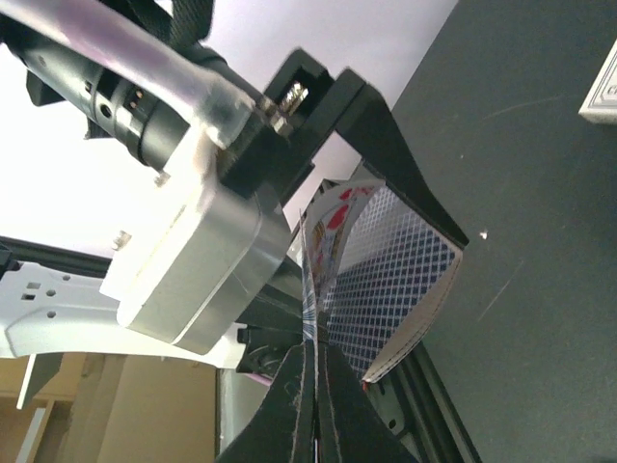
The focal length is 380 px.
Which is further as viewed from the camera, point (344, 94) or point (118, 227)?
point (118, 227)

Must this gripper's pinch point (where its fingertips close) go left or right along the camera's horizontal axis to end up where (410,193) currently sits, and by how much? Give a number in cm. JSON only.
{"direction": "right", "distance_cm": 3.8}

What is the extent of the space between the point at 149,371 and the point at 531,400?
10.678ft

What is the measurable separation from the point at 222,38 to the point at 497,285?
43.5cm

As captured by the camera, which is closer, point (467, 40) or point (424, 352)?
point (424, 352)

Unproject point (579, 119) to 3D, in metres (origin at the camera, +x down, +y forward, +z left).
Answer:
(-0.082, 0.269, -0.198)

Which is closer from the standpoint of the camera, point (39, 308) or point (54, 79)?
point (54, 79)

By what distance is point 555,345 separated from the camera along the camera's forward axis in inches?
9.63

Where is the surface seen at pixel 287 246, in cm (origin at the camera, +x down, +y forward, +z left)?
(0.3, 8.9, 0.4)

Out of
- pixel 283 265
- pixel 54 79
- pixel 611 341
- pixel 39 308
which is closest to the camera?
pixel 54 79

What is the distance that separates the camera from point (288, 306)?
16.3 centimetres

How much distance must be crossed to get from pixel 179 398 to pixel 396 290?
10.654 ft

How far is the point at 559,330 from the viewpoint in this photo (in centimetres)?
24.5

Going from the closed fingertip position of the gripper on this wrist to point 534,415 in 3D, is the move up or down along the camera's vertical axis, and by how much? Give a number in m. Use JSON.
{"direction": "down", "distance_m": 0.087}

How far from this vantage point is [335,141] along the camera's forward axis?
1.930ft

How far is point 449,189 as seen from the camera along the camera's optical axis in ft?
1.214

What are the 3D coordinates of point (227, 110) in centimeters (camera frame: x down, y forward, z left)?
(-2.7, 8.2, 1.7)

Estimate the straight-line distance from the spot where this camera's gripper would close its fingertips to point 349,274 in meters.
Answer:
0.059

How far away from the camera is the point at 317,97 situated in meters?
0.137

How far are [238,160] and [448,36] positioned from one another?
0.448 metres

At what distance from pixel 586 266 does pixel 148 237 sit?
10.52 inches

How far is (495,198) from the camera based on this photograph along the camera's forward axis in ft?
1.047

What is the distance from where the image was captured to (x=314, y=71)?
13.2 cm

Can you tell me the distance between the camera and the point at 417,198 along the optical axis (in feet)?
0.479

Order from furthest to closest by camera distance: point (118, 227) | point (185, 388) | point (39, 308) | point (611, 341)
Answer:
point (185, 388) > point (118, 227) > point (39, 308) > point (611, 341)

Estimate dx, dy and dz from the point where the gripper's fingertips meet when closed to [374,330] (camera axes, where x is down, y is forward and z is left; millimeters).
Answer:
(0, 33, -21)

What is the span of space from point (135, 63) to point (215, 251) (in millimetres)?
41
